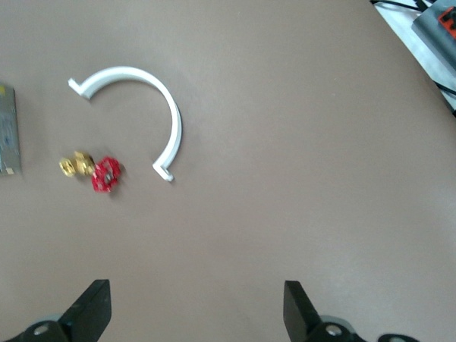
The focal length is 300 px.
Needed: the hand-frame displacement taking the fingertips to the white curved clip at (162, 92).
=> left: 6.4cm, up: 17.1cm, forward: 26.4cm
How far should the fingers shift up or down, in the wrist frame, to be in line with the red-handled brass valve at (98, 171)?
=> up: 6.1cm
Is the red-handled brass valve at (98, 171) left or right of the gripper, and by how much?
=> left: 14.4cm
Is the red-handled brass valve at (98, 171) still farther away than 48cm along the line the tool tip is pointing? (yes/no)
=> no
